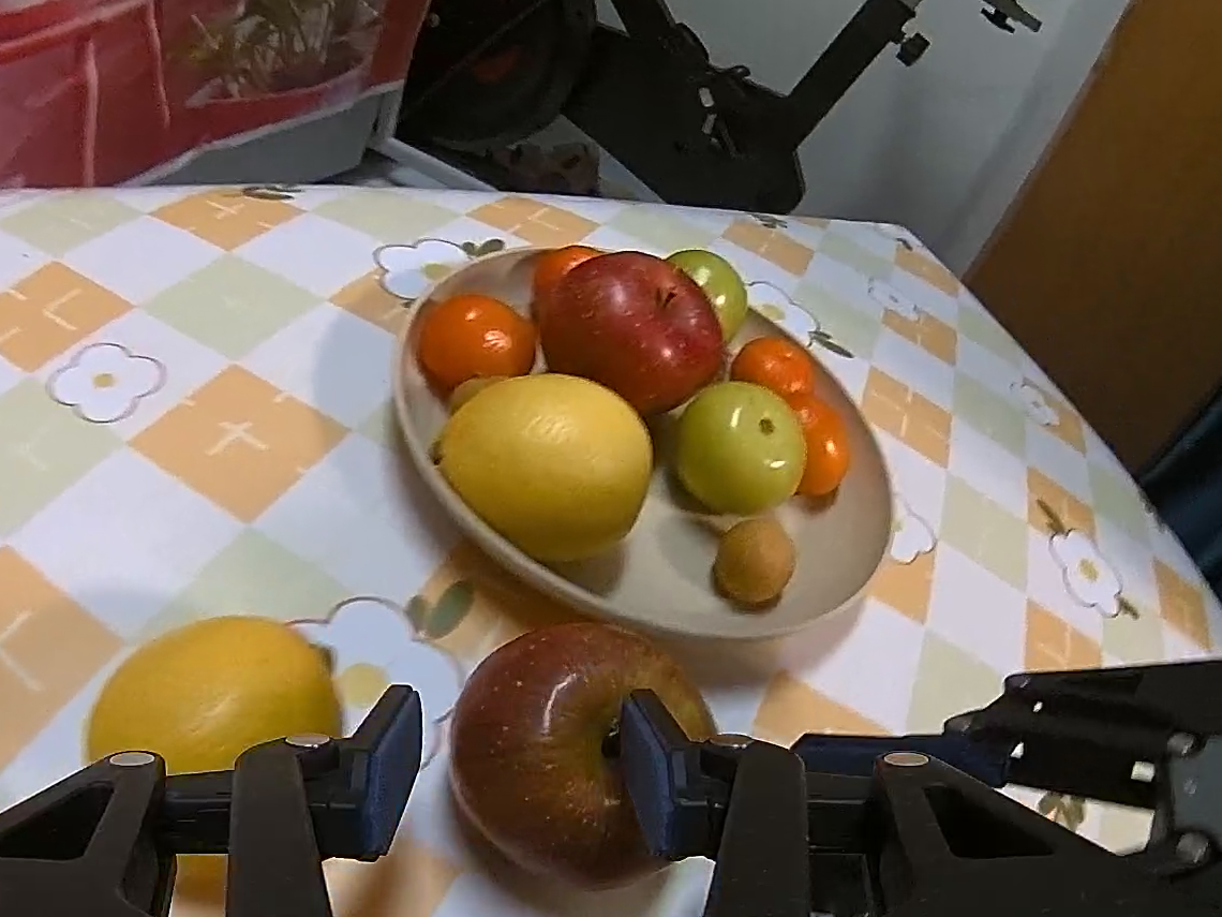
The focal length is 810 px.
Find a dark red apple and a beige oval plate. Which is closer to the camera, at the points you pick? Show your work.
Dark red apple: at (535, 782), depth: about 14.8 cm
Beige oval plate: at (654, 583), depth: about 26.5 cm
Compare the depths: 14.8 < 26.5
Closer: dark red apple
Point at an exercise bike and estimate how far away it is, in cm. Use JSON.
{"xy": [511, 50], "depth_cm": 115.0}
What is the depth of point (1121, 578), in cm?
35.3
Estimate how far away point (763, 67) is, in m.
1.217
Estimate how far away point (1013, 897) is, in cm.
5.9
